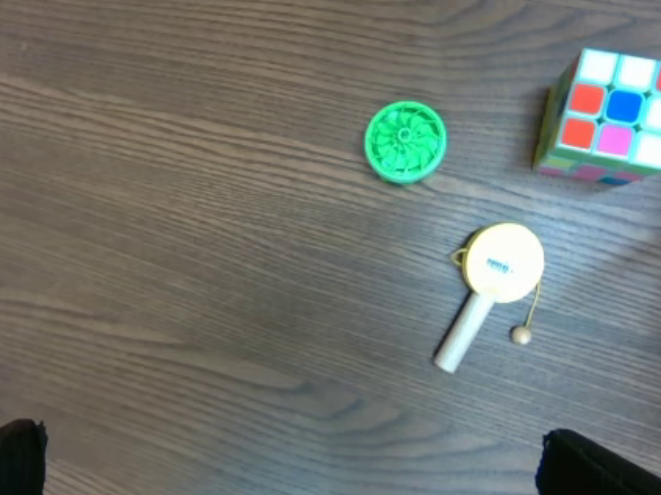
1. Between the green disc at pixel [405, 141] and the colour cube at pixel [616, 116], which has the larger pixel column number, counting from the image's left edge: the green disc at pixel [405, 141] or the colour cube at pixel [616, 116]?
the colour cube
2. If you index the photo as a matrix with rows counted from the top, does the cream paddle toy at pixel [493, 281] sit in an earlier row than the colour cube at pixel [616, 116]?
no
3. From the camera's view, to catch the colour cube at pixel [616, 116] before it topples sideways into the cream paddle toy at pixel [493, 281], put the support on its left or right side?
left
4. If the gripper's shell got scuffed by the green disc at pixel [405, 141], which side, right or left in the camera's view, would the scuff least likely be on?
left
